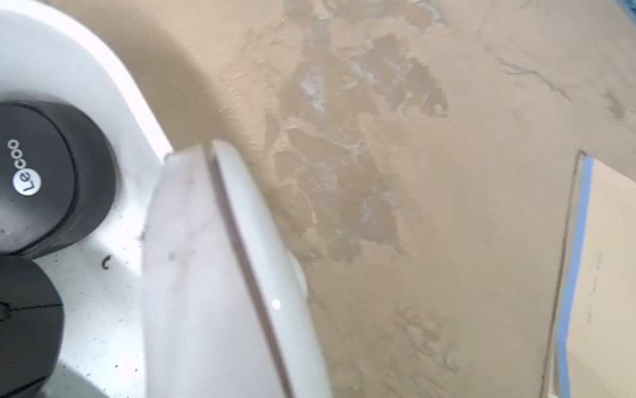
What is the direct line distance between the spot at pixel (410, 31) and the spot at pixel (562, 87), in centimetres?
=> 12.9 cm.
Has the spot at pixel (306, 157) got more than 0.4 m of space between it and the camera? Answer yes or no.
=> No.
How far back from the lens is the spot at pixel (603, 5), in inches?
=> 15.2 in.
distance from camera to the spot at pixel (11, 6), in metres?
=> 0.140 m.
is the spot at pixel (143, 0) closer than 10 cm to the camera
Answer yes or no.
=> No.
